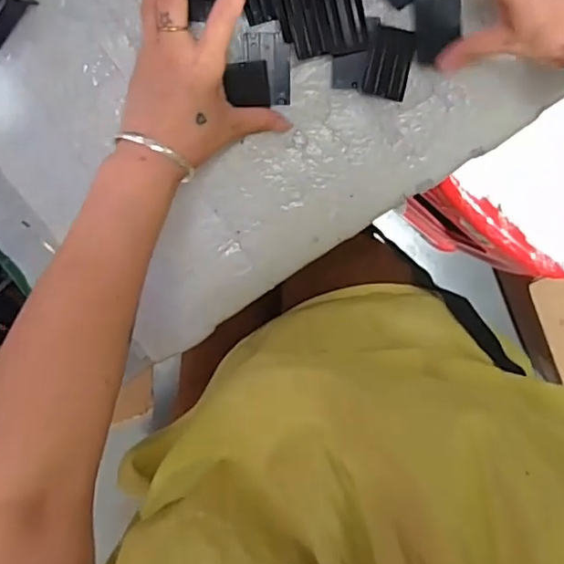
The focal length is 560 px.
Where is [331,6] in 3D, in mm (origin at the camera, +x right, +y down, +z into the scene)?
(37, -207, 386)

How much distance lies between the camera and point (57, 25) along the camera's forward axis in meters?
0.392

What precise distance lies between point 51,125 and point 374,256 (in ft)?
1.047

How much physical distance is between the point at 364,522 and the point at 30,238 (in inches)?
13.57

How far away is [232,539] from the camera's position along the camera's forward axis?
245 millimetres

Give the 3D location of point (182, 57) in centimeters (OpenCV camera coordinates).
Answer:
(-6.6, -15.0, 34.9)

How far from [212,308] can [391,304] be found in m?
0.142

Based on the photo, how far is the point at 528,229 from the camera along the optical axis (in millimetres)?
765

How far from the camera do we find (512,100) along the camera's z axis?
0.436 m

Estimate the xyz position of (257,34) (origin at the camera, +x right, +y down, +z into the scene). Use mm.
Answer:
(-19, -193, 403)

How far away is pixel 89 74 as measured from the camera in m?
0.405

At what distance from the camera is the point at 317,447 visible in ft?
0.885

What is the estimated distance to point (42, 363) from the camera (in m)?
0.306

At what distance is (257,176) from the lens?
444 millimetres

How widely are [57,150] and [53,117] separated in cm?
2.5

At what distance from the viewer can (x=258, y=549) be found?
235 millimetres

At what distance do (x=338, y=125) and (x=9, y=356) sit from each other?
0.277m
